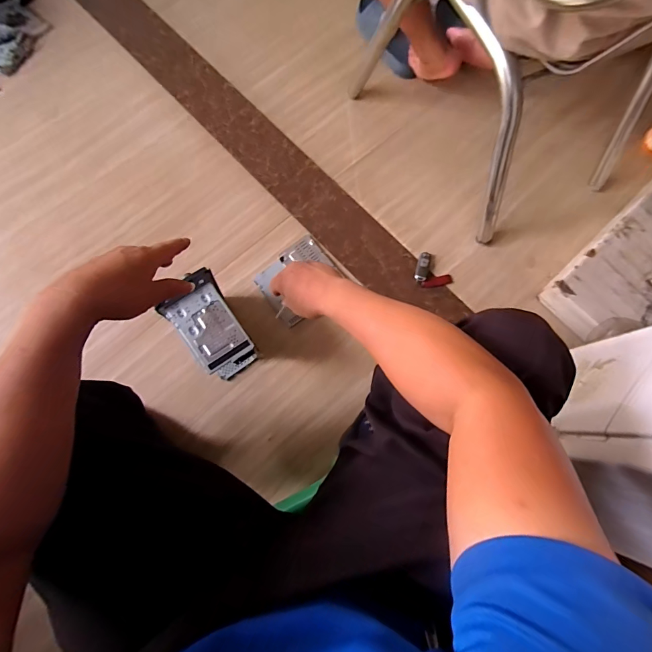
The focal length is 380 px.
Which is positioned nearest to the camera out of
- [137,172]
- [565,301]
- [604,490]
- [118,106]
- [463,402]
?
[463,402]

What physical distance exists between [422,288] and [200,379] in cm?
56.6

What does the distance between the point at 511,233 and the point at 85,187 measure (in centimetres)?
108.1

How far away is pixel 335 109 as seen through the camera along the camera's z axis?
3.600 feet

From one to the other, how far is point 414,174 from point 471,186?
156mm

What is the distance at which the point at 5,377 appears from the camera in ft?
0.99

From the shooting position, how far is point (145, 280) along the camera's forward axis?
1.297ft

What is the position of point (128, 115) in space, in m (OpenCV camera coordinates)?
(-0.546, -0.581, 1.038)

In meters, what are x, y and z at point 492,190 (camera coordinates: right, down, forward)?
(0.368, -0.300, 0.832)

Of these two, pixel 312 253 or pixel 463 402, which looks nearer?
pixel 463 402

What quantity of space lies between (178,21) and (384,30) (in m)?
0.78

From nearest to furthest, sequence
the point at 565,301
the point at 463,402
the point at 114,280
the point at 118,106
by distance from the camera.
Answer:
the point at 463,402 < the point at 114,280 < the point at 565,301 < the point at 118,106

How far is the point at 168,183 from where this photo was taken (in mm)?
965

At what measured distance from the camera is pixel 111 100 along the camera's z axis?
1090 mm

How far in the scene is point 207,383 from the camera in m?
0.84

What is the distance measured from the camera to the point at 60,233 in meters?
0.92

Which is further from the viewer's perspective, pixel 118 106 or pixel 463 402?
pixel 118 106

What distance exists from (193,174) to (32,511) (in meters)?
0.86

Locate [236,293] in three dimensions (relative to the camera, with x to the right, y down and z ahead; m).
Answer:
(-0.217, -0.079, 0.908)

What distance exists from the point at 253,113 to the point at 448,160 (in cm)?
56.6

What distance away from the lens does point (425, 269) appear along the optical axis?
926 mm

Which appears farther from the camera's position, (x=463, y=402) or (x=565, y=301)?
(x=565, y=301)

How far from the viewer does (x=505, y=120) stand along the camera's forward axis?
28.13 inches
